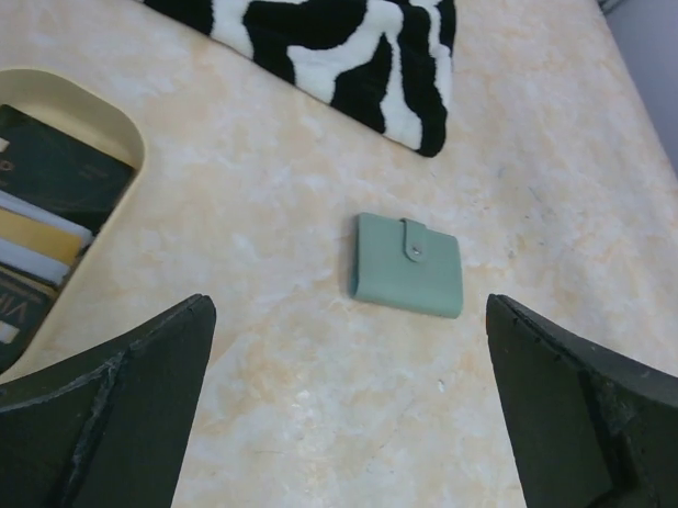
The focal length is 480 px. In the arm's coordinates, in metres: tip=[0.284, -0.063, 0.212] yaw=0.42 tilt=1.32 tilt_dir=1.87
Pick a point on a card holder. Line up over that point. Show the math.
Card holder: at (406, 275)
Going straight down, the gripper lands at: (217, 387)
Error right in the picture: about 0.141 m
Error up in the picture: about 0.098 m
Picture right, in the arm's axes = (cos(yaw), sin(yaw)) = (cos(0.42), sin(0.42)) = (0.913, 0.408)
Picture up, in the arm's axes = (-sin(yaw), cos(yaw)) = (-0.408, 0.913)
Move = error right * picture right + error up * picture up = 0.141 * (0.913, 0.408) + 0.098 * (-0.408, 0.913) = (0.089, 0.147) m
Goal = tip + move = (0.284, -0.063) + (0.089, 0.147) = (0.373, 0.084) m
Distance to move = sqrt(0.089^2 + 0.147^2) = 0.172 m
Lined up to begin with (within 0.02 m)? 0.172 >= 0.02, so no
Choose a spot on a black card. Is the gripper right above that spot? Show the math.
Black card: at (21, 157)
Going straight down, the gripper lands at: (217, 387)
Error right in the picture: about -0.139 m
Error up in the picture: about 0.122 m
Picture right, in the arm's axes = (cos(yaw), sin(yaw)) = (cos(0.42), sin(0.42)) = (0.913, 0.408)
Picture up, in the arm's axes = (-sin(yaw), cos(yaw)) = (-0.408, 0.913)
Move = error right * picture right + error up * picture up = -0.139 * (0.913, 0.408) + 0.122 * (-0.408, 0.913) = (-0.177, 0.055) m
Goal = tip + move = (0.284, -0.063) + (-0.177, 0.055) = (0.107, -0.008) m
Distance to move = sqrt((-0.177)^2 + 0.055^2) = 0.185 m
Lined up (within 0.02 m)? 0.185 >= 0.02, so no
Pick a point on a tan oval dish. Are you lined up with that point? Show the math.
Tan oval dish: at (44, 94)
Going straight down, the gripper lands at: (217, 387)
Error right in the picture: about -0.136 m
Error up in the picture: about 0.162 m
Picture right, in the arm's axes = (cos(yaw), sin(yaw)) = (cos(0.42), sin(0.42)) = (0.913, 0.408)
Picture up, in the arm's axes = (-sin(yaw), cos(yaw)) = (-0.408, 0.913)
Move = error right * picture right + error up * picture up = -0.136 * (0.913, 0.408) + 0.162 * (-0.408, 0.913) = (-0.190, 0.092) m
Goal = tip + move = (0.284, -0.063) + (-0.190, 0.092) = (0.094, 0.029) m
Distance to move = sqrt((-0.190)^2 + 0.092^2) = 0.211 m
Lined up (within 0.02 m)? 0.211 >= 0.02, so no
